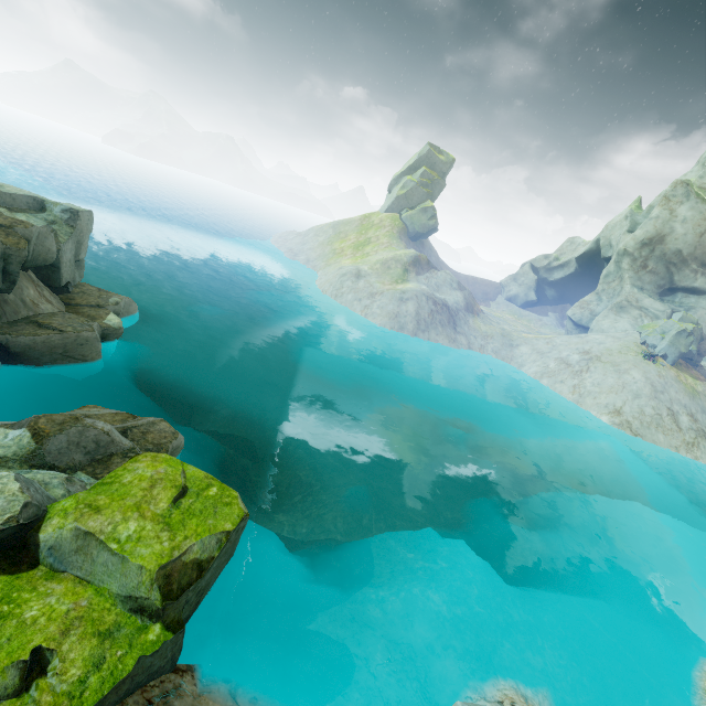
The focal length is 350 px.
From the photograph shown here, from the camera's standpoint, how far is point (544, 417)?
3612 cm

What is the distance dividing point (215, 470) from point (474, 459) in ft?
65.7

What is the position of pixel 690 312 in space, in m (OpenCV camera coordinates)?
(41.74, -4.99, 43.72)

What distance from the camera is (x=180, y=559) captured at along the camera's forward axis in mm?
7344

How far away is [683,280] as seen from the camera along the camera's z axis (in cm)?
4581

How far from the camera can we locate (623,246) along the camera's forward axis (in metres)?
47.4

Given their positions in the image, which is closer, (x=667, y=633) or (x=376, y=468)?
(x=667, y=633)

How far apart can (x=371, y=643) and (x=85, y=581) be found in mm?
7910

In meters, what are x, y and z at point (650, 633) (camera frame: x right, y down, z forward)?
(11.30, 10.67, 13.41)

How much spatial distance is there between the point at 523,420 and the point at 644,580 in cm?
1707

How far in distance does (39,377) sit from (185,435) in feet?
22.8

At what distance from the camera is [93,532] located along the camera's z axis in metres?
7.05

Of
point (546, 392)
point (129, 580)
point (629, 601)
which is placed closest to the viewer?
point (129, 580)

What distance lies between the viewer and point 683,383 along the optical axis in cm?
3741

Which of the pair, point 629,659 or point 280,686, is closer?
point 280,686

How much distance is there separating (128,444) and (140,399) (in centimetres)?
987

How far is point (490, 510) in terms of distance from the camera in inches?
868

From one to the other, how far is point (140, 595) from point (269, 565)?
19.7ft

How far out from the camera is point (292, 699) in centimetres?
832

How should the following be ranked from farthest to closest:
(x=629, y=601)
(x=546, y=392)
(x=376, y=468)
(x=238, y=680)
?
1. (x=546, y=392)
2. (x=376, y=468)
3. (x=629, y=601)
4. (x=238, y=680)

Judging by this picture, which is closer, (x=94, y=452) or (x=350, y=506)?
(x=94, y=452)

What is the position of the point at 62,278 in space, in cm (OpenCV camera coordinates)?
(-1661, -426, 2017)

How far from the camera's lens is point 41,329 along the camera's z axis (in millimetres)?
15578
